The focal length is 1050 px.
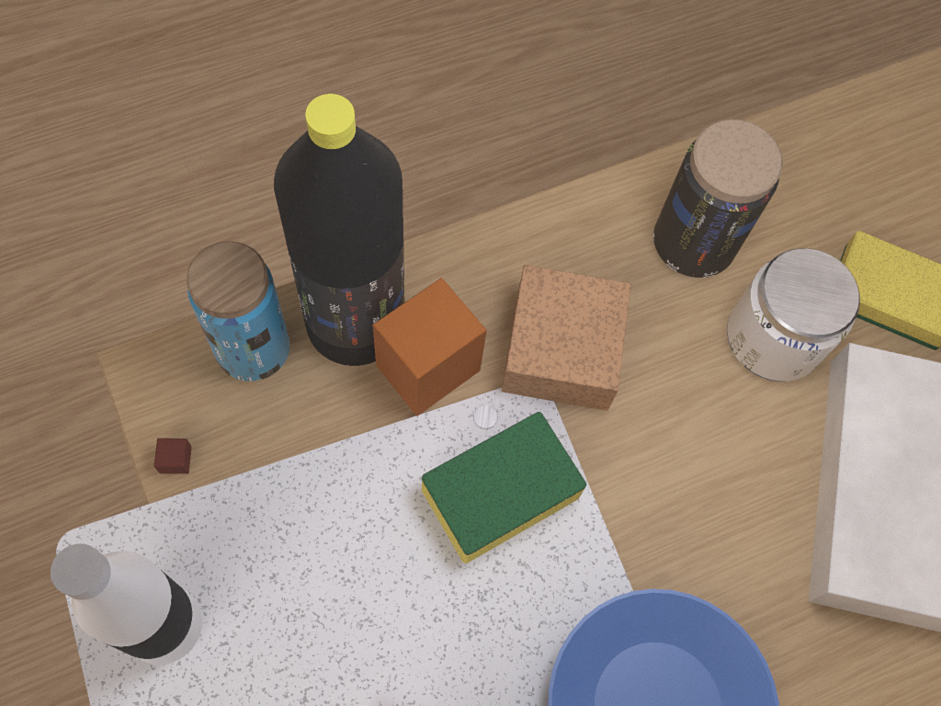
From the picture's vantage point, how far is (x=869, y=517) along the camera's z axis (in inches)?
33.29

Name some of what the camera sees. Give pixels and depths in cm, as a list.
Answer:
- bottle [128,603]: 66.7 cm
- box [567,337]: 88.2 cm

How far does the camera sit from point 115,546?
0.848 metres

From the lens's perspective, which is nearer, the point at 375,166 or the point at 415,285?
the point at 375,166

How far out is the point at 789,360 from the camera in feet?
2.908

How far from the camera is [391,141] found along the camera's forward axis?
178.0cm

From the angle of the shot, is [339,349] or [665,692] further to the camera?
[339,349]

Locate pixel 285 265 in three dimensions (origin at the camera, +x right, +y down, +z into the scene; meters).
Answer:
(-0.296, -0.140, 1.681)

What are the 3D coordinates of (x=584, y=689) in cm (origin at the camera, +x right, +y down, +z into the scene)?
(8.9, 26.1, 81.7)

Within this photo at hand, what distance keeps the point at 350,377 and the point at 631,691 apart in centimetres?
34.8

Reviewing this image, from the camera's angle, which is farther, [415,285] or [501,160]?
[501,160]

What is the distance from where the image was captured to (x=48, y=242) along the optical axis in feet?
5.497

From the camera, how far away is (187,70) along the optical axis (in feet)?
5.949

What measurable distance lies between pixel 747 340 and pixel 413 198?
93.3 cm

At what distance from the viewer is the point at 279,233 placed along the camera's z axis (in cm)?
170.3

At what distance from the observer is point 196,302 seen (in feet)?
2.576

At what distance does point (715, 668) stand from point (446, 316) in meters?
0.350

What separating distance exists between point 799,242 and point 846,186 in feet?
0.270
